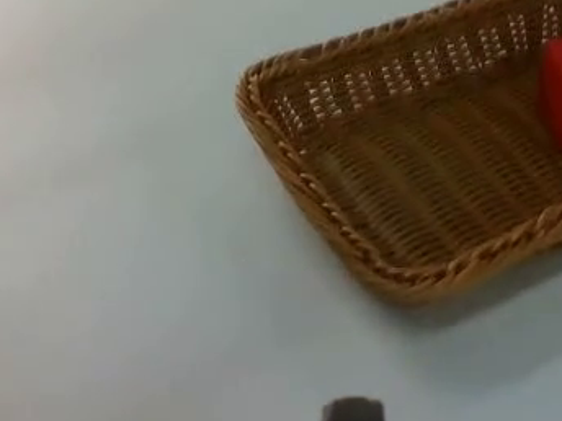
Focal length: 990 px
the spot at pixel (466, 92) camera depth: 640 mm
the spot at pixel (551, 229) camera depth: 498 mm
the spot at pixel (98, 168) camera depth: 627 mm
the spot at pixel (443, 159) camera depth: 599 mm
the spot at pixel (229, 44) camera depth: 713 mm
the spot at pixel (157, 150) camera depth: 638 mm
